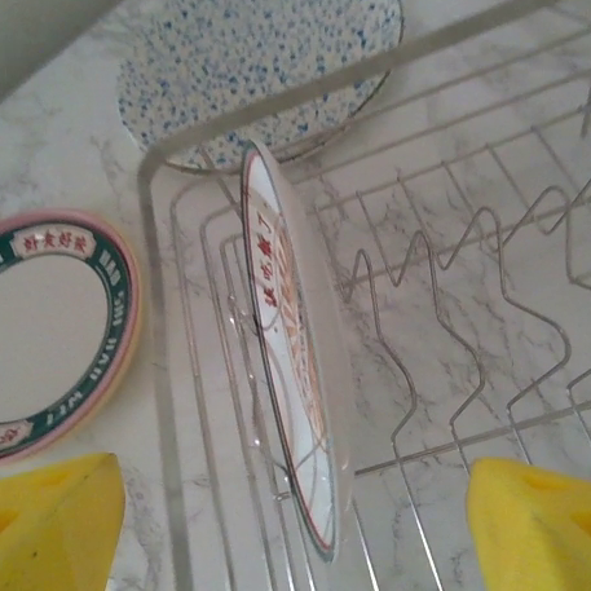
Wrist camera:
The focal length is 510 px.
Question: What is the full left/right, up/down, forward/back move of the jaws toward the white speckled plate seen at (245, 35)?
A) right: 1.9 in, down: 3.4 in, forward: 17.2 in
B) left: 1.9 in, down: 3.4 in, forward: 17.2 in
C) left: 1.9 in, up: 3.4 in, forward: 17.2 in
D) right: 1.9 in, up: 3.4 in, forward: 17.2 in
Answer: C)

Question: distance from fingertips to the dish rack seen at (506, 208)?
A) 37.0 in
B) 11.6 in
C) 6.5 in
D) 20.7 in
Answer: B)

